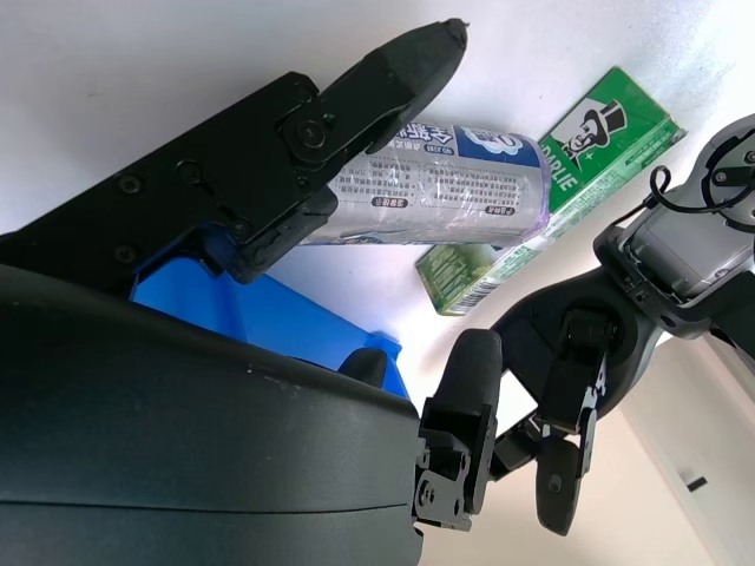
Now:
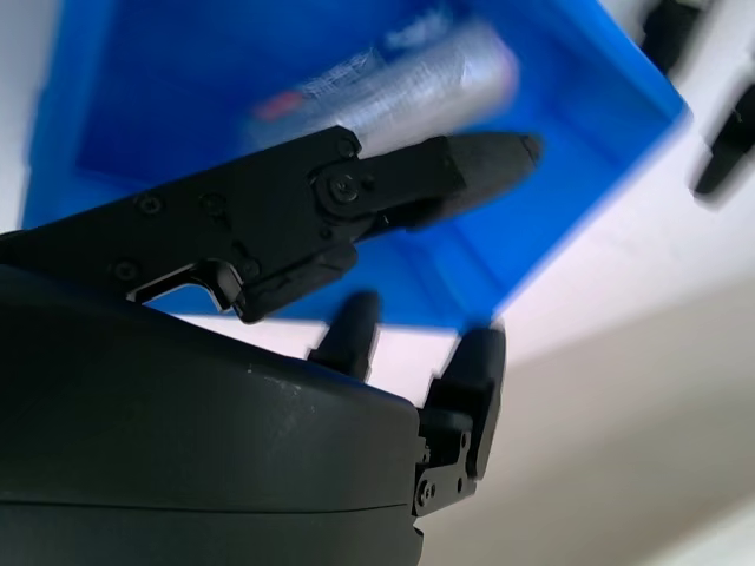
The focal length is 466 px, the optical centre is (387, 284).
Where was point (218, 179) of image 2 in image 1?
on the gripper
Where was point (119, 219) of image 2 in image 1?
on the gripper
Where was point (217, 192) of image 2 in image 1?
on the gripper
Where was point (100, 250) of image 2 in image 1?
on the gripper
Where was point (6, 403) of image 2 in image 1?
on the gripper
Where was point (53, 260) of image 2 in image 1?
on the gripper
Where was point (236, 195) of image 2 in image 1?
on the gripper
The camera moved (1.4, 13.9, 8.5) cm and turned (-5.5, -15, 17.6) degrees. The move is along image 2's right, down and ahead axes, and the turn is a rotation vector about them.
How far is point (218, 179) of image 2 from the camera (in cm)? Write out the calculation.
Match in image 1: it moves with the camera, so can't triangulate
Depth ≈ 7.5 cm
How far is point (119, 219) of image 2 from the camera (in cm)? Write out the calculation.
Match in image 1: it moves with the camera, so can't triangulate
Depth ≈ 6.7 cm
